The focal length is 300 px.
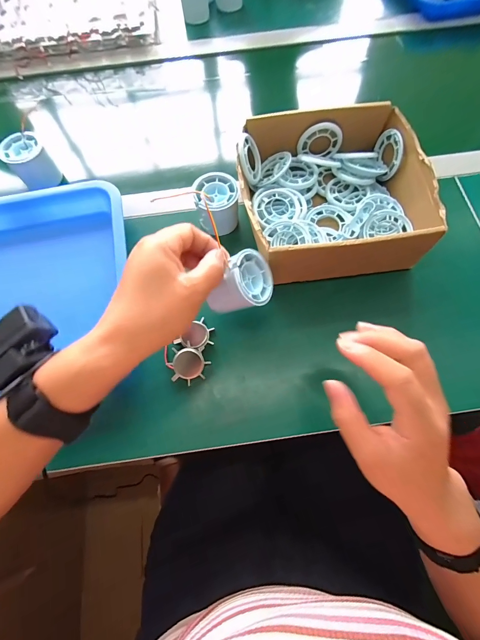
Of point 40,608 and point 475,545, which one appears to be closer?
point 475,545

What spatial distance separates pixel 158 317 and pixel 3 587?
0.795 m

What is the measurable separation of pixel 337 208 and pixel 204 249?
20.7 cm

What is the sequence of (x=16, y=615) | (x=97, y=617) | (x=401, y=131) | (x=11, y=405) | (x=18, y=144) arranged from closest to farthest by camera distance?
(x=11, y=405), (x=401, y=131), (x=18, y=144), (x=16, y=615), (x=97, y=617)

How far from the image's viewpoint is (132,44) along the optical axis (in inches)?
20.69

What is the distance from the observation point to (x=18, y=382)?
198 mm

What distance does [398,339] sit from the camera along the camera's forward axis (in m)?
0.215

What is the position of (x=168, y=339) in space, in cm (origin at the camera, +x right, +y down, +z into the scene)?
(-5.5, 1.5, 22.7)

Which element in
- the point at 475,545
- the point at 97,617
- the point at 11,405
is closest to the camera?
the point at 11,405

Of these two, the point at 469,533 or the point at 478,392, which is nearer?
the point at 469,533

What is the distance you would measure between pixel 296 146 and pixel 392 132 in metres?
0.117

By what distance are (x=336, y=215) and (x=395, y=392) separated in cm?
25.5

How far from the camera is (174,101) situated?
614mm

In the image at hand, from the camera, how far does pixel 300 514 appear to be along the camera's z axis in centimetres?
38.4

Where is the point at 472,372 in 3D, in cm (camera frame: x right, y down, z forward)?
(30.9, 7.0, 39.5)

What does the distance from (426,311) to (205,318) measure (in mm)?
324

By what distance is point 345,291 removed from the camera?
37.4 centimetres

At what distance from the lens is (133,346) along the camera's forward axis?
21.0 centimetres

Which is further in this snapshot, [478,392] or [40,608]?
[40,608]

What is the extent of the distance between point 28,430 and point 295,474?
0.331 metres

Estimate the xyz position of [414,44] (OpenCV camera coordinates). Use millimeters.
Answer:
(352, -555, 598)

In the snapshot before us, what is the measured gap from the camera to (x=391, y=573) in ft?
1.143

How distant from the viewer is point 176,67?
0.587m
